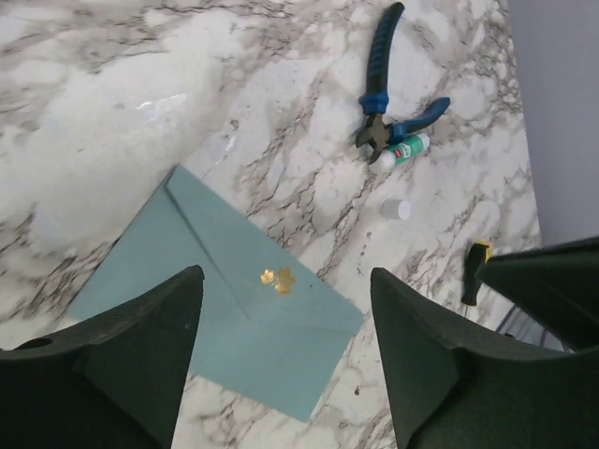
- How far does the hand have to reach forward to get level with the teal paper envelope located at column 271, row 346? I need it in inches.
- 1.4 in
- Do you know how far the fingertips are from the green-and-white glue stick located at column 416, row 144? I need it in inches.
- 10.4 in
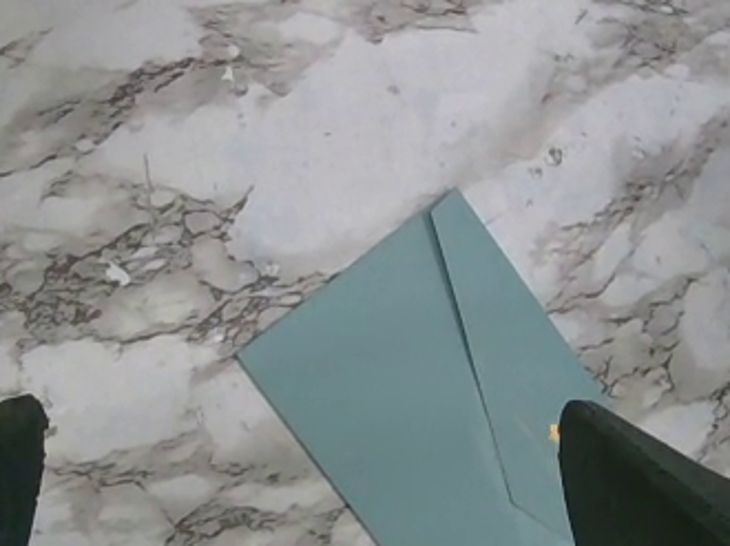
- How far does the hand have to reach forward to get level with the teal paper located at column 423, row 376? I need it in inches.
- 4.4 in
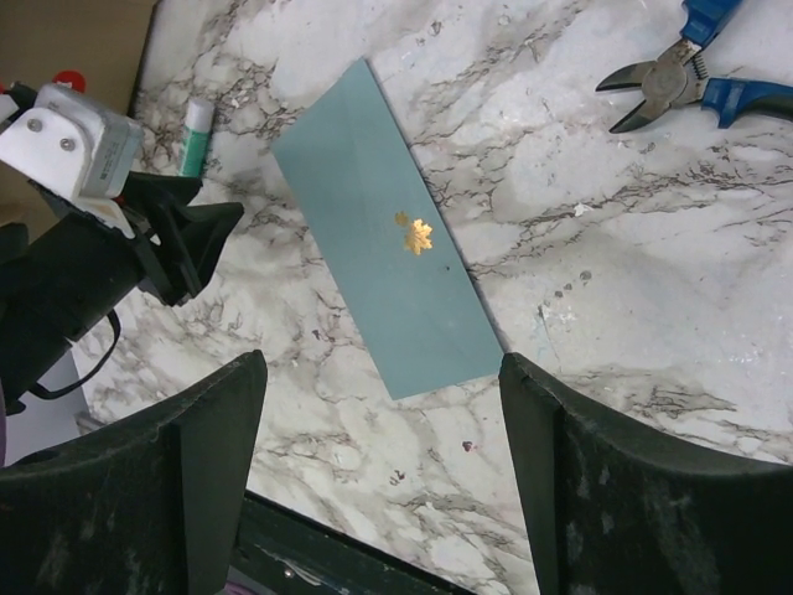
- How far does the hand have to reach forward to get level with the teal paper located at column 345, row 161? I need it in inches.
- 8.4 in
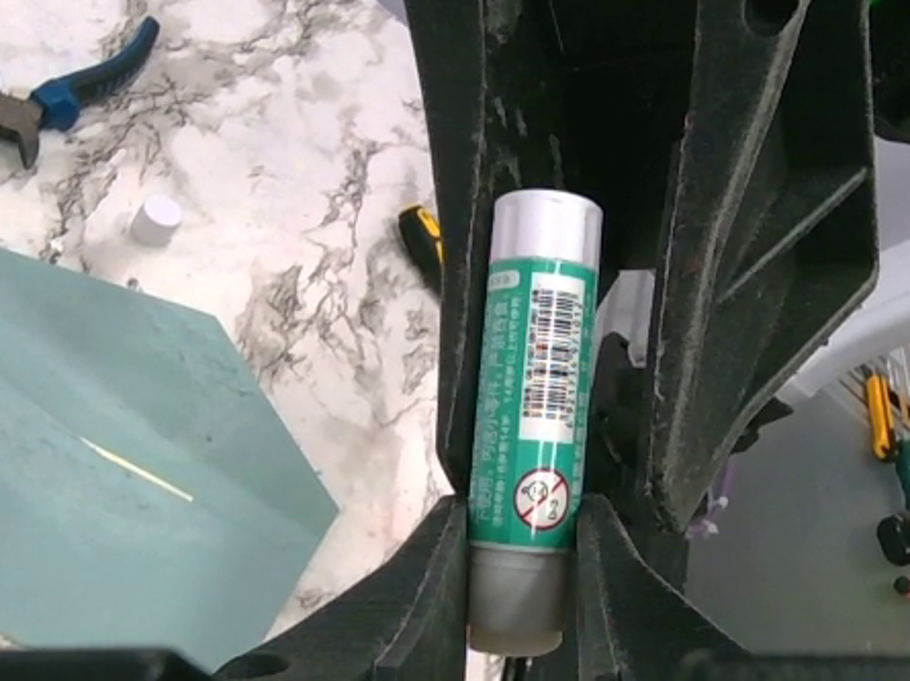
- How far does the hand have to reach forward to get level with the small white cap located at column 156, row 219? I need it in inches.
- 10.3 in
